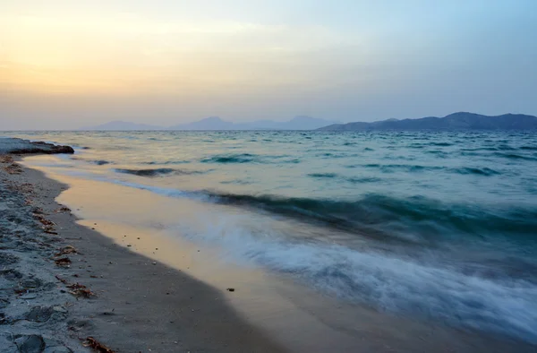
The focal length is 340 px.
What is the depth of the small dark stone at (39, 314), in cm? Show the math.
Endpoints: (27, 313), (51, 315)
Physical size ≈ 20.3 cm
Size in the image = √((51 - 27)² + (315 - 313)²) = 24 px
Depth = focal length · physical size / size in the image = 340 · 20.3 / 24 = 287.6 cm
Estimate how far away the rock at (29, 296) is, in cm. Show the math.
Endpoints: (19, 297), (37, 295)
Physical size ≈ 16.5 cm
Size in the image = √((37 - 19)² + (297 - 295)²) = 18 px
Depth = focal length · physical size / size in the image = 340 · 16.5 / 18 = 311.7 cm
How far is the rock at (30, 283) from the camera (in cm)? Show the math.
Endpoints: (19, 284), (42, 283)
Physical size ≈ 22.6 cm
Size in the image = √((42 - 19)² + (284 - 283)²) = 23 px
Depth = focal length · physical size / size in the image = 340 · 22.6 / 23 = 334.1 cm
